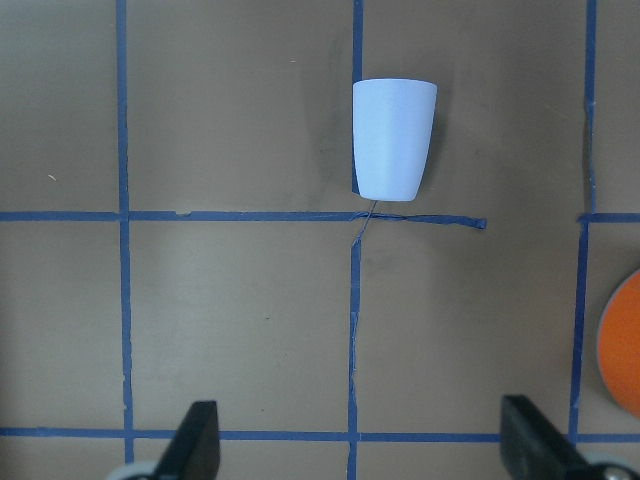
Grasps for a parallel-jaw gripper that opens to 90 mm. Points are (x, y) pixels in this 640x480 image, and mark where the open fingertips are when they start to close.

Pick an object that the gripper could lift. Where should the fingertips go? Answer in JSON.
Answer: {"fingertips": [[345, 139], [434, 147]]}

